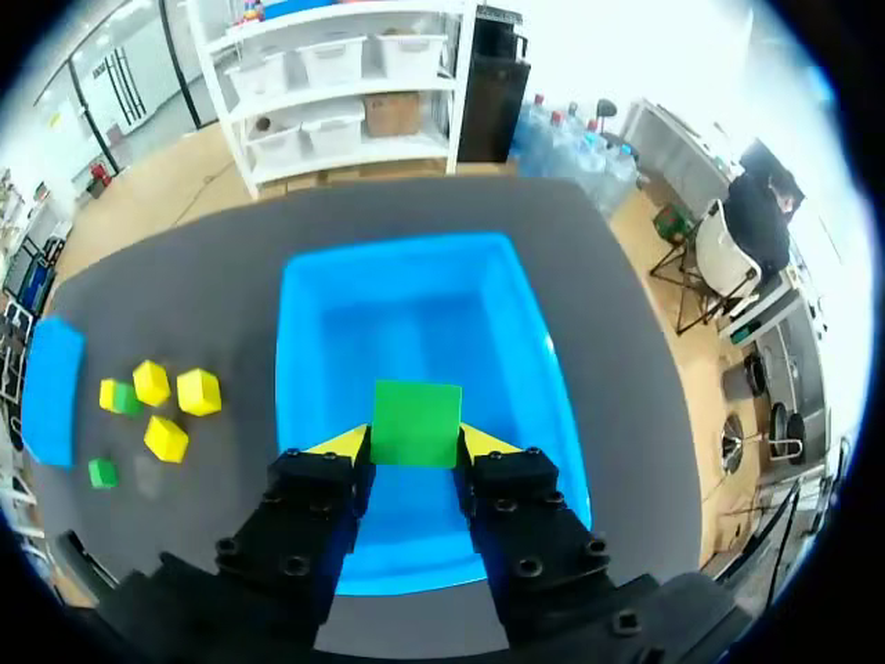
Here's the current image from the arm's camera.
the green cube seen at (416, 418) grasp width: 3.3 centimetres
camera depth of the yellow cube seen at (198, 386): 18.9 centimetres
